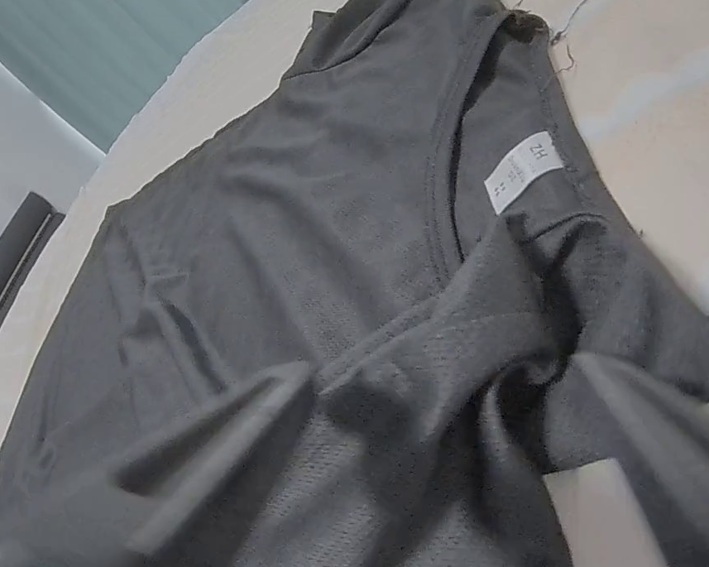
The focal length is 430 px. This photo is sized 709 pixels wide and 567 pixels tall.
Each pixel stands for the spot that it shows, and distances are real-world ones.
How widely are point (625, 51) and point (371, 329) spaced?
149 mm

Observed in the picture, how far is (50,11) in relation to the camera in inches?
62.93

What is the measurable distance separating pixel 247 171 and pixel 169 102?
77.7 cm

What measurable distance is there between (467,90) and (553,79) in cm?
4.1

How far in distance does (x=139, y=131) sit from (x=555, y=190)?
3.507 ft

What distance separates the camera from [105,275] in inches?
16.80

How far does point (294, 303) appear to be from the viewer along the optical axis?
0.20 m

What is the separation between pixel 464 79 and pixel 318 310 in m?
0.12

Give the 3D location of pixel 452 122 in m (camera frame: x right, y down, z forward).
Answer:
(0.042, -0.069, 0.175)

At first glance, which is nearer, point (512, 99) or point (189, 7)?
point (512, 99)

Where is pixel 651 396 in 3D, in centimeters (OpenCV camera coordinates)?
(5.7, 2.6, 7.6)

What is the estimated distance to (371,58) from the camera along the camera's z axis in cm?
26.7

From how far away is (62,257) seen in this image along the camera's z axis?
742mm

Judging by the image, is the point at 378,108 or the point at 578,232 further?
the point at 378,108

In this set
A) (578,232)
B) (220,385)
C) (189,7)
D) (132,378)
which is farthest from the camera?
(189,7)

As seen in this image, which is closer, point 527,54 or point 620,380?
point 620,380

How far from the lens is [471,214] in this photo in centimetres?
15.3

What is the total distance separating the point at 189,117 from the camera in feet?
1.99

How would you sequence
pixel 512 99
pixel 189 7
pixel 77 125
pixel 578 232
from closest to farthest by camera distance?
pixel 578 232 < pixel 512 99 < pixel 189 7 < pixel 77 125

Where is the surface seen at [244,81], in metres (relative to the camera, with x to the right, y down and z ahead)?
(-0.146, -0.243, 0.498)

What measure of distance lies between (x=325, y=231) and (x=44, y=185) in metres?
2.60

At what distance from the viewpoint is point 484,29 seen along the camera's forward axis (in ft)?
0.56

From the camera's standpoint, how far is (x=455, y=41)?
191 mm
